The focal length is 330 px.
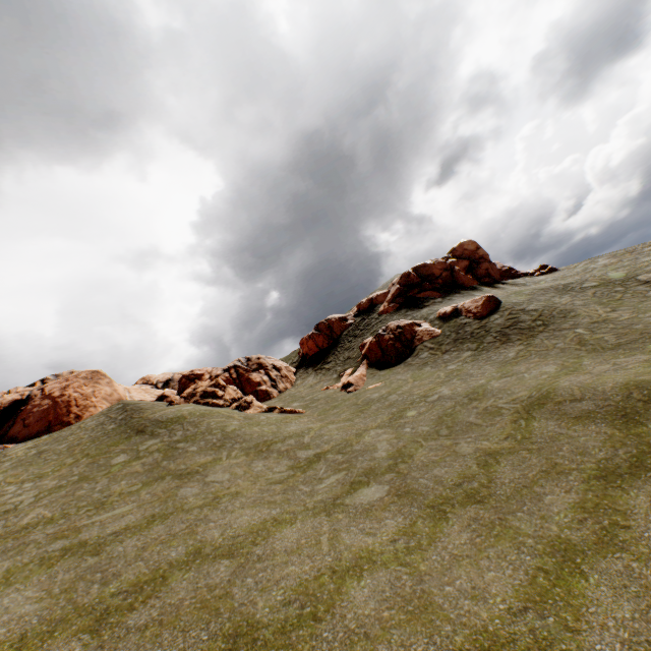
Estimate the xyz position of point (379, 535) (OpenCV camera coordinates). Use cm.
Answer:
(150, 578, 895)

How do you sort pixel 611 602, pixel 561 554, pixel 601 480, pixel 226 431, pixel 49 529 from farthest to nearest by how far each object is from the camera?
pixel 226 431 > pixel 49 529 > pixel 601 480 > pixel 561 554 > pixel 611 602

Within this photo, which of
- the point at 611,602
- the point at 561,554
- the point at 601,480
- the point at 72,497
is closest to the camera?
the point at 611,602

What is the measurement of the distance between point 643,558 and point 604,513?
1344 millimetres

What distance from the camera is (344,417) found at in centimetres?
1978

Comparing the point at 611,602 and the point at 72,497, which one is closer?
the point at 611,602

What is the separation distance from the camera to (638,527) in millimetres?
7074

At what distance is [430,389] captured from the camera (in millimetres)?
19500

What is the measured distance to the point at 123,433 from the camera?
2050 cm

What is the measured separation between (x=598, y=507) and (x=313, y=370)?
98.2 ft

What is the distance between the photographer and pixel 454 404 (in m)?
16.0

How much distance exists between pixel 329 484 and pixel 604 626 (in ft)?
27.1

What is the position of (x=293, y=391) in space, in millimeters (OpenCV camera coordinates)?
(-3285, 6727, 33375)

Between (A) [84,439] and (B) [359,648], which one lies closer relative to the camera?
(B) [359,648]

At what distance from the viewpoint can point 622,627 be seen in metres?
5.42

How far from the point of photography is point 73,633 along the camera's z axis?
7.24 meters

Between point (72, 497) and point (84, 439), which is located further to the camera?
point (84, 439)

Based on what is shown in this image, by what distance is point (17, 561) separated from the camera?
10039 millimetres

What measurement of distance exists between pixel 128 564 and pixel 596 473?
1332 centimetres

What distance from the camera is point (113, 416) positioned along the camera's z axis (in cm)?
2492

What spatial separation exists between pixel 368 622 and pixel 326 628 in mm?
846

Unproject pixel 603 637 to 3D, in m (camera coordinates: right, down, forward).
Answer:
(4.56, 5.11, 5.33)

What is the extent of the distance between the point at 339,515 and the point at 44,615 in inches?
302
